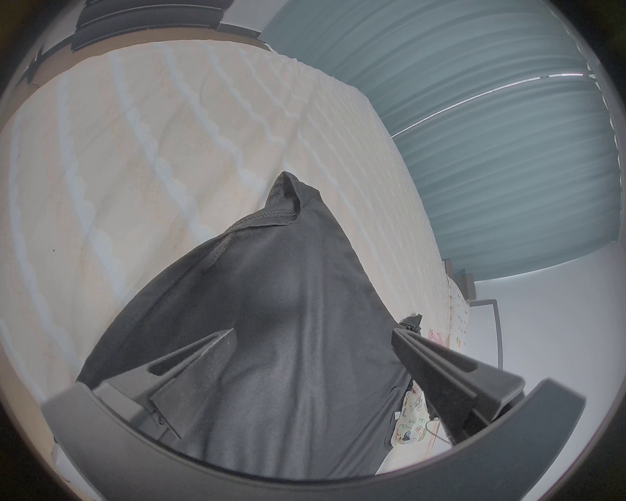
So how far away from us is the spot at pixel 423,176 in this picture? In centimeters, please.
117.8 cm
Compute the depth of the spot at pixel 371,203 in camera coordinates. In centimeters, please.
36.7 cm
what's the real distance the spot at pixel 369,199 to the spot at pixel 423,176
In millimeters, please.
1237 mm
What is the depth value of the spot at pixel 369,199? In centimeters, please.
36.4 cm
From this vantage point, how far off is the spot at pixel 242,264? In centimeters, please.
13.4 cm
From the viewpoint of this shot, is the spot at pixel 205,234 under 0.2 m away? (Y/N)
Y
